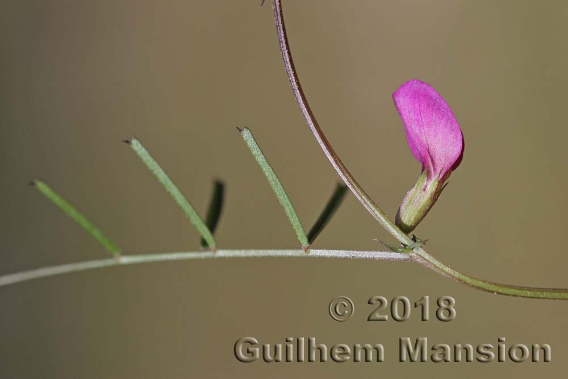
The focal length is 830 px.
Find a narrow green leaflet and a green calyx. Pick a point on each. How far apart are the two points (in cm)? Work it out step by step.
Narrow green leaflet: at (275, 187), depth ≈ 8.2 cm
Green calyx: at (418, 203), depth ≈ 7.7 cm
Difference in the image plane ≈ 1.3 cm
Depth difference = 8.2 - 7.7 = 0.5 cm
Total distance = sqrt(difference in the image plane^2 + depth difference^2) = sqrt(1.3^2 + 0.5^2) = 1.4 cm
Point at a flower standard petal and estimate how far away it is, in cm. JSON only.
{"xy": [426, 147], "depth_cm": 7.8}
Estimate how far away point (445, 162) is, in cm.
7.8
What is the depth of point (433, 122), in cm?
7.6
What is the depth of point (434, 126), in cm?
7.6
